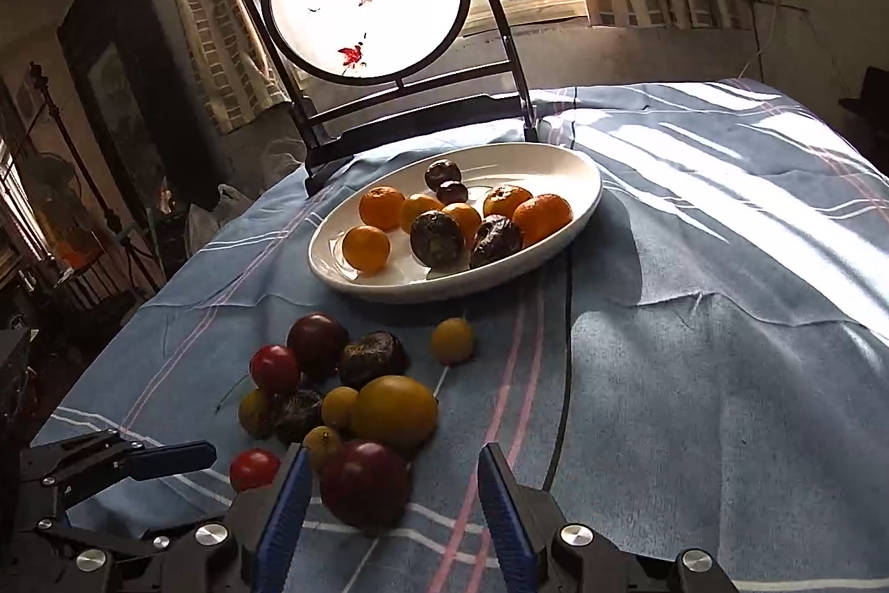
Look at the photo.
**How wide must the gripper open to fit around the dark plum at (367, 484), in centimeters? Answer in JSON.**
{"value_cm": 3.8}

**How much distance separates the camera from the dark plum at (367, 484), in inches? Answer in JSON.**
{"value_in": 6.5}

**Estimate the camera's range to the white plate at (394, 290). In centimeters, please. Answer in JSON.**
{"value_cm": 26.2}

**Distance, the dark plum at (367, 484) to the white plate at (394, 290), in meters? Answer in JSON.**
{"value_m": 0.132}

